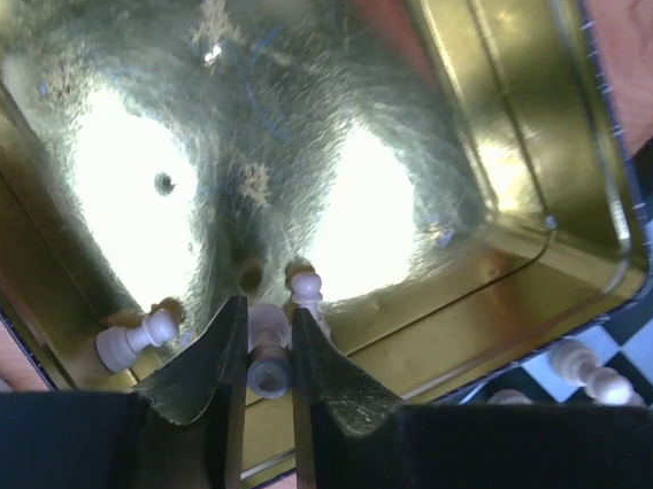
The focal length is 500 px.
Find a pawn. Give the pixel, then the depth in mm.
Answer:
[269, 369], 120 mm

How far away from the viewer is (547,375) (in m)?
0.204

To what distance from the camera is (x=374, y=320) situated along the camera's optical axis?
0.199m

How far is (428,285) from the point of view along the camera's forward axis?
200 mm

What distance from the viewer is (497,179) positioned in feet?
0.637

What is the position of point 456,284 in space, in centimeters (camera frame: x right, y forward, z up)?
(5.0, 20.2, -1.6)

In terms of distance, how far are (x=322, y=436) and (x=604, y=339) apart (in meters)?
0.185

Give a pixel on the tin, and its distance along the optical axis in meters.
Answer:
(122, 145), 0.166 meters

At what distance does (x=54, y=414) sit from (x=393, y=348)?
0.166 meters

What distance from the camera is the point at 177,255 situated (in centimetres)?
17.9

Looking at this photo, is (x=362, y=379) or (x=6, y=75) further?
(x=6, y=75)

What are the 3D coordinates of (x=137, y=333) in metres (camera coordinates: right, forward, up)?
(-0.067, 0.169, -0.032)

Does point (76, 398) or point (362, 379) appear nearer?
point (76, 398)

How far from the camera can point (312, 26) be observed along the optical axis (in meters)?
0.170

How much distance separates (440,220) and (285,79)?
3.09 inches

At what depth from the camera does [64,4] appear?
0.502 feet

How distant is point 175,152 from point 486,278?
0.417 feet

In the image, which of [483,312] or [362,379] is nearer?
[362,379]

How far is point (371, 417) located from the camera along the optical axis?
2.80 inches
